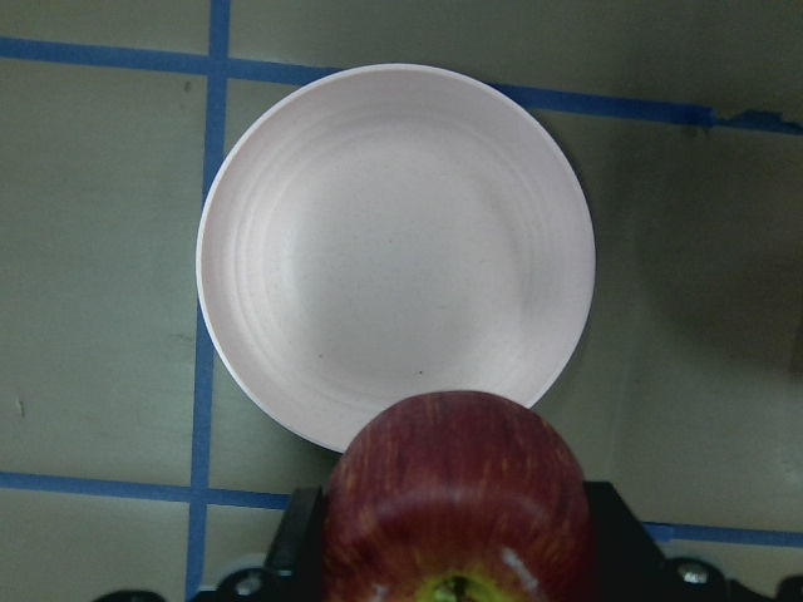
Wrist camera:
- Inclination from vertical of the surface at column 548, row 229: 48 degrees
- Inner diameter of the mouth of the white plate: 0.19 meters
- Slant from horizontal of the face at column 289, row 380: 31 degrees
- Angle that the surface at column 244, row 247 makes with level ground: 24 degrees
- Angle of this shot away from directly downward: 10 degrees
